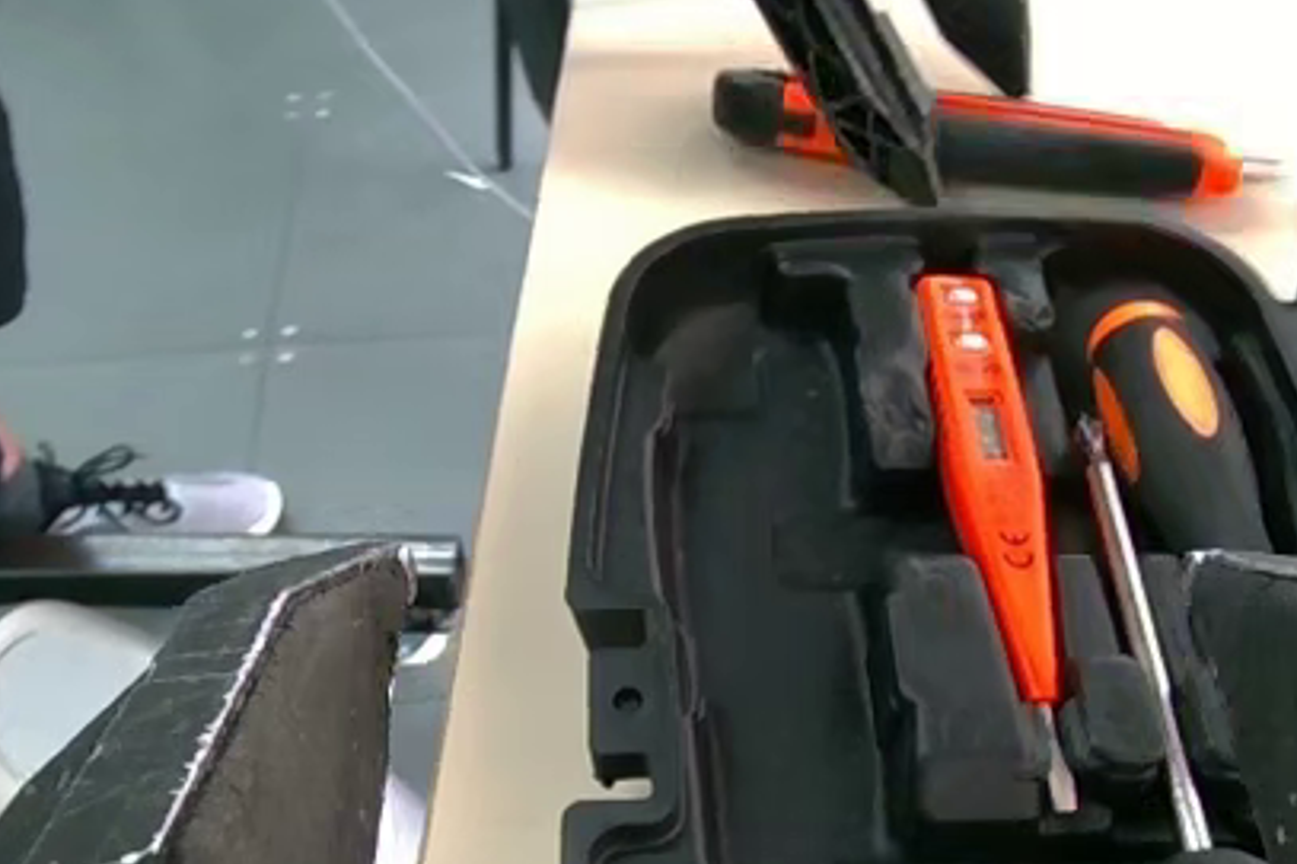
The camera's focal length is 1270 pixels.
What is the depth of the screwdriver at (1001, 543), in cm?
23.0
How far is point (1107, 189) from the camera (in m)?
0.315
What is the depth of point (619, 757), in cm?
19.3
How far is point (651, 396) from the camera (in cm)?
24.8
